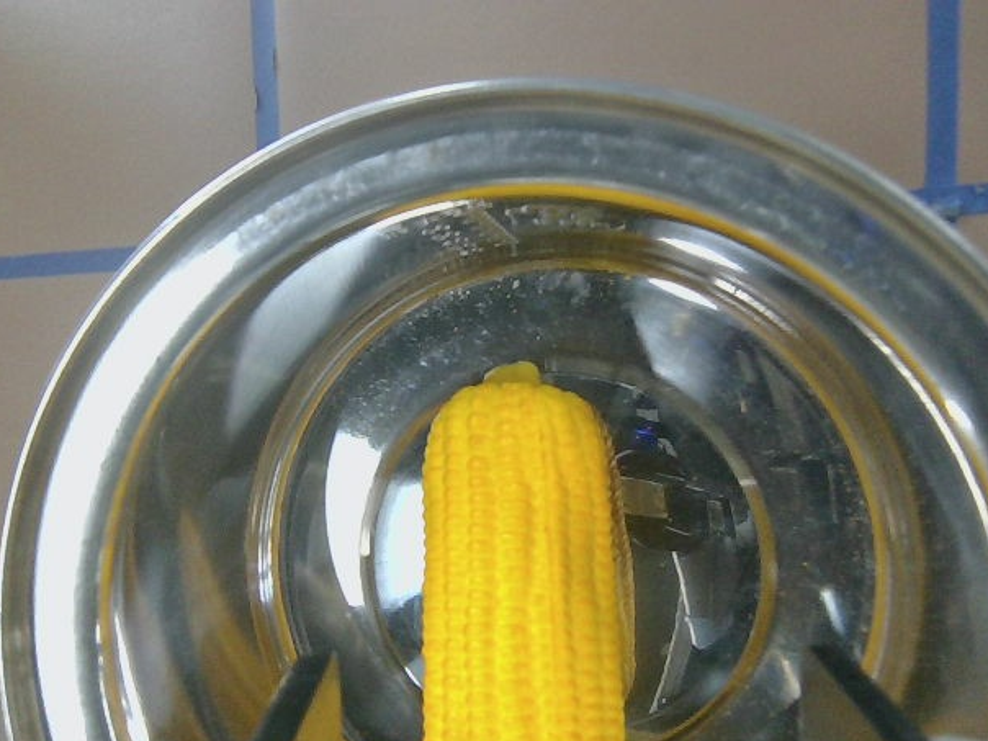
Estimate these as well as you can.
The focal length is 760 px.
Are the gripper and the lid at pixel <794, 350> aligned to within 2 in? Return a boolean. False
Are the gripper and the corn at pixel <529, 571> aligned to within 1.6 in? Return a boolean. True
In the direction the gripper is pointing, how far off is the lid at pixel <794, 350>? About 4.6 cm
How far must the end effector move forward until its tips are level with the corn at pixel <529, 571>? About 1.9 cm
